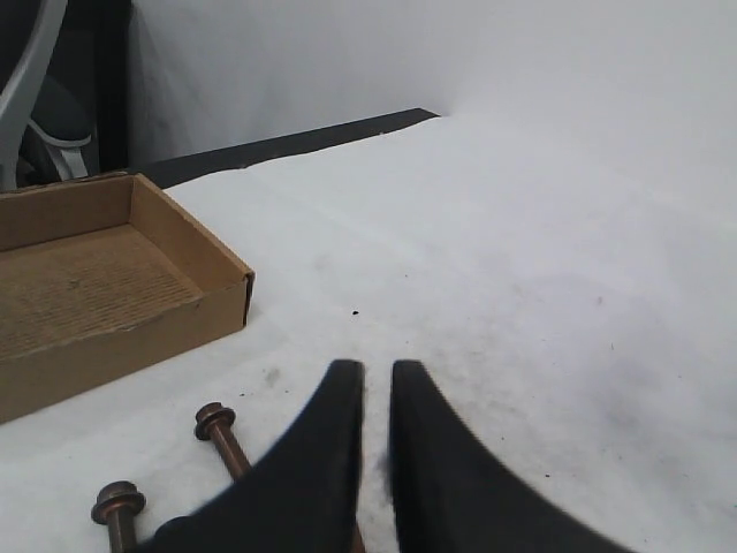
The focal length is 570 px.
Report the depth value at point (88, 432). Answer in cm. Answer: 27.6
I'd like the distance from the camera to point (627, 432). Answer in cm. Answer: 33.3
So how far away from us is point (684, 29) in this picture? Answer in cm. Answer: 61.6
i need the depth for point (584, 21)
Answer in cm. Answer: 68.1
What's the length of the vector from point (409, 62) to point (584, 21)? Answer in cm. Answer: 26.3
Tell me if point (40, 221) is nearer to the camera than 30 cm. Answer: nope
